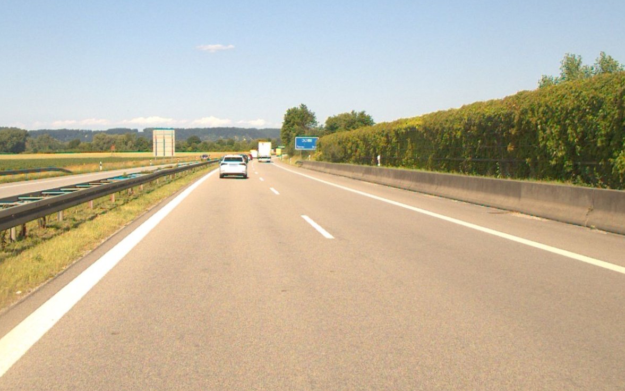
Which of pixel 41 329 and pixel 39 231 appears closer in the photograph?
pixel 41 329

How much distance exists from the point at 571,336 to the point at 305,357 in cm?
253

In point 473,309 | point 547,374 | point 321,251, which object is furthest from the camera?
point 321,251

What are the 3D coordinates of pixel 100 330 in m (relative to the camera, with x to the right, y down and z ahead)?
(-1.92, 1.16, 7.72)

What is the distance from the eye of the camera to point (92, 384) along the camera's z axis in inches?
229

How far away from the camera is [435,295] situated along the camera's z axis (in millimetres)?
9961

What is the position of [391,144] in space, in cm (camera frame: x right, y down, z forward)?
(498, -311, 5498)

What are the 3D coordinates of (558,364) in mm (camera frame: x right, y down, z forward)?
(1875, 1229, 6803)

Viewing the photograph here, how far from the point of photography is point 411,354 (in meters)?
7.10

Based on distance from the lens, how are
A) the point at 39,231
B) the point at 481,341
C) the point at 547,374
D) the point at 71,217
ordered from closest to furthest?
the point at 547,374 < the point at 481,341 < the point at 39,231 < the point at 71,217

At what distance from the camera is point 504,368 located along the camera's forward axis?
21.6ft

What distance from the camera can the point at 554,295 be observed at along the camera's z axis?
10.0 metres

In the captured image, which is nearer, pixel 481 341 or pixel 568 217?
pixel 481 341

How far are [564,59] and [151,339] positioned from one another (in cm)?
3554

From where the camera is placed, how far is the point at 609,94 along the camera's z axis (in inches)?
901

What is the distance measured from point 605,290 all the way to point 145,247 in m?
7.29

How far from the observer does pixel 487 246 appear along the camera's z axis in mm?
15281

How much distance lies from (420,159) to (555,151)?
20.6 m

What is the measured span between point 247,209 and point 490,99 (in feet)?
45.4

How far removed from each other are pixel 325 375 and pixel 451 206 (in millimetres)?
20753

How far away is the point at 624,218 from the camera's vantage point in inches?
736

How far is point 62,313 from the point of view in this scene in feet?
27.6

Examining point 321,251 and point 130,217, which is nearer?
point 321,251
